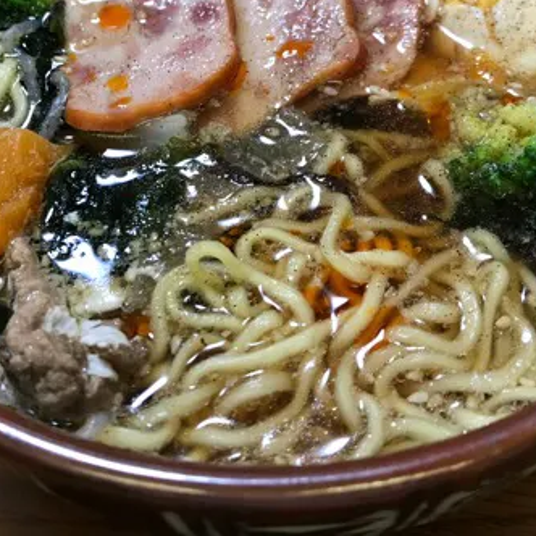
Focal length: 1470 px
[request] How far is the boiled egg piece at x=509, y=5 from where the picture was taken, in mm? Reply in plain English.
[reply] The boiled egg piece at x=509, y=5 sits 311mm from the camera.
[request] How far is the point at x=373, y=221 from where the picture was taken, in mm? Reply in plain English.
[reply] The point at x=373, y=221 sits 285mm from the camera.
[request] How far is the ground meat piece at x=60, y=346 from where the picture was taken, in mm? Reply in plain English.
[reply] The ground meat piece at x=60, y=346 sits 253mm from the camera.
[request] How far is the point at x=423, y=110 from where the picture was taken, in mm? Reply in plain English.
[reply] The point at x=423, y=110 sits 302mm from the camera.
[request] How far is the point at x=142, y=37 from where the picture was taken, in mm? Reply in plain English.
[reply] The point at x=142, y=37 sits 314mm from the camera.
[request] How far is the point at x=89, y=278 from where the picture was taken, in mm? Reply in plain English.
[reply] The point at x=89, y=278 sits 278mm from the camera.
